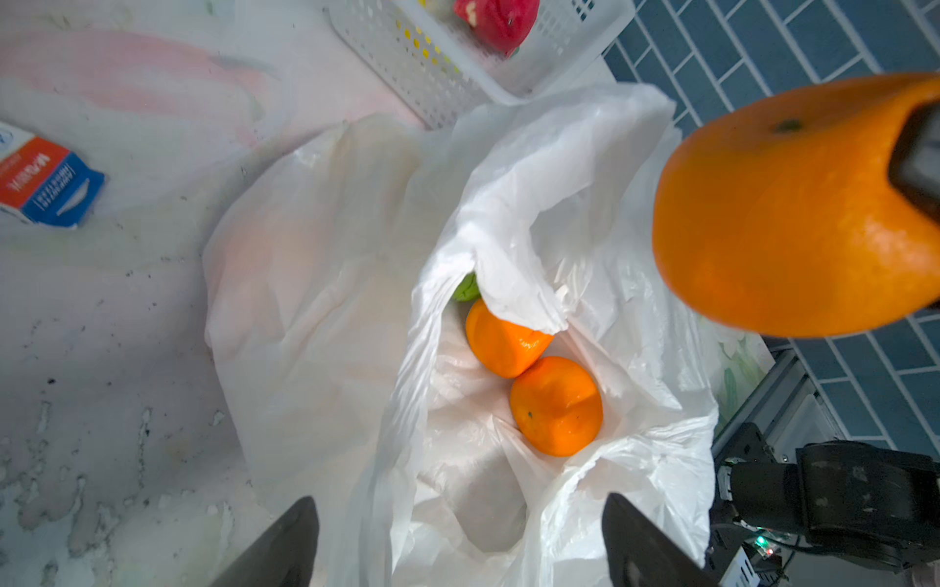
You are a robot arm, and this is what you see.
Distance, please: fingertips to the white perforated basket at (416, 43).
33.0 centimeters
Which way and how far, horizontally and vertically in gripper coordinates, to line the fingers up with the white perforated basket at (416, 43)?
3.7 centimeters left / 15.5 centimeters up
